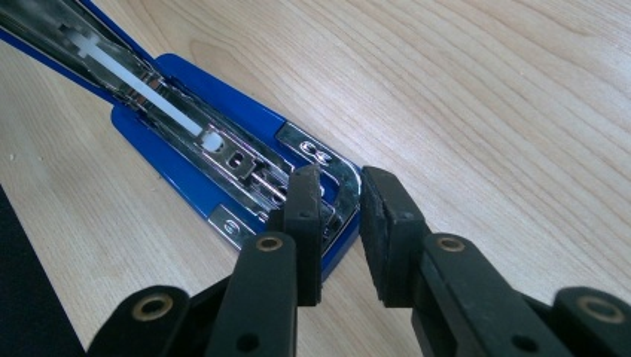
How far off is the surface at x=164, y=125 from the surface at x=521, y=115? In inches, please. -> About 6.2 inches
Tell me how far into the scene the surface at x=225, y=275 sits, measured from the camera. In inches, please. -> About 5.4 inches
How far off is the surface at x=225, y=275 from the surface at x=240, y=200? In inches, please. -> About 1.3 inches
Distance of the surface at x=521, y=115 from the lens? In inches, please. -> About 5.5 inches
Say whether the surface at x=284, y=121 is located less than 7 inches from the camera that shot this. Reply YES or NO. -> YES
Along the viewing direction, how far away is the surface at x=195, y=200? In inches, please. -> About 5.4 inches
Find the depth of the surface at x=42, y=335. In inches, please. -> About 5.7 inches
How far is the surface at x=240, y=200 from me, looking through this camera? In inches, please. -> About 5.3 inches
